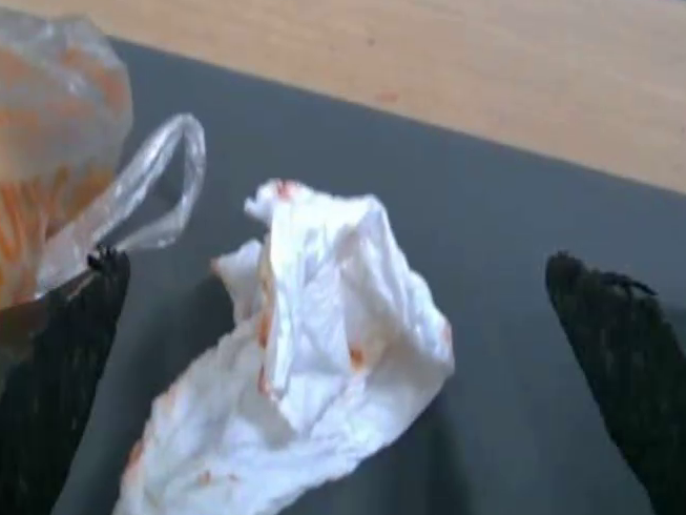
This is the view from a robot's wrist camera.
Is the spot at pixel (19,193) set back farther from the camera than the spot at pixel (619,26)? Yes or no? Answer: No.
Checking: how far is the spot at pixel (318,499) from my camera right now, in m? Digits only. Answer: 0.116
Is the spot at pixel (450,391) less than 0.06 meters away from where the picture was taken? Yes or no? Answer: No.
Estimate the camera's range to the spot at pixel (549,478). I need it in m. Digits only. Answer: 0.142
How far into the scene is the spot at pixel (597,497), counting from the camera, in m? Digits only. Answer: 0.144
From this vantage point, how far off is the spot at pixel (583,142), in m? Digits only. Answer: 0.269
